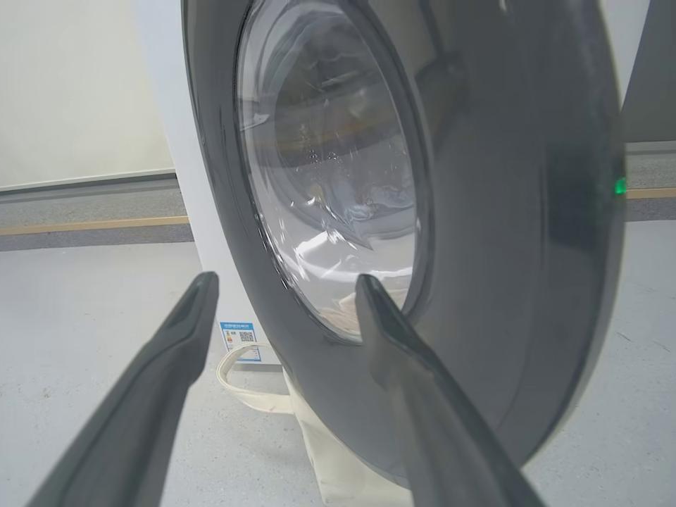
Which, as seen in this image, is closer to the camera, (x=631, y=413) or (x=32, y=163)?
(x=631, y=413)

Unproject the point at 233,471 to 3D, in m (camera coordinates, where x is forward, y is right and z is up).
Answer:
(0.570, -0.176, -0.368)

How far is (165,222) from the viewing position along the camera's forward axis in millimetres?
1297

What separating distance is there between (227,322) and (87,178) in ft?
4.504

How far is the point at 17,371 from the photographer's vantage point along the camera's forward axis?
787 mm

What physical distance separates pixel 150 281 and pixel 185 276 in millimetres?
124

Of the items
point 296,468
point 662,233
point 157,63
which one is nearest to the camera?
point 157,63

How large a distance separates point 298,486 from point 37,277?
1.277m

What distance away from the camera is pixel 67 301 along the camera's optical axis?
1.039 meters

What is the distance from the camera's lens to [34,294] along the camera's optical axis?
1078 mm

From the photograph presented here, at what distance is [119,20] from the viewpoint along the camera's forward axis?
1152 mm

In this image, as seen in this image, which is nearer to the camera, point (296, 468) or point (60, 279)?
point (296, 468)

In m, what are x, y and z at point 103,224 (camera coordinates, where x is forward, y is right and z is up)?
(1.326, -0.969, 0.117)

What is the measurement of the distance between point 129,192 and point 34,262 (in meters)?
0.480

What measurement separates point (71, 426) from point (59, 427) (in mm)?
38

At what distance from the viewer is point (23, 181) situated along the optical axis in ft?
4.945

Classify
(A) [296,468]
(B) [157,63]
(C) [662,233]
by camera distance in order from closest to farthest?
(B) [157,63] → (A) [296,468] → (C) [662,233]

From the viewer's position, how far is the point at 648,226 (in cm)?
114.7

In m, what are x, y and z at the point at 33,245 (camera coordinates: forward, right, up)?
(1.374, -1.352, 0.034)

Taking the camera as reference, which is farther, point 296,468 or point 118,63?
point 118,63

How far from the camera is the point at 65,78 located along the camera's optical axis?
1.255m

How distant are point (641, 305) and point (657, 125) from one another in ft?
3.164

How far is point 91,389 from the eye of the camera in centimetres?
73.5
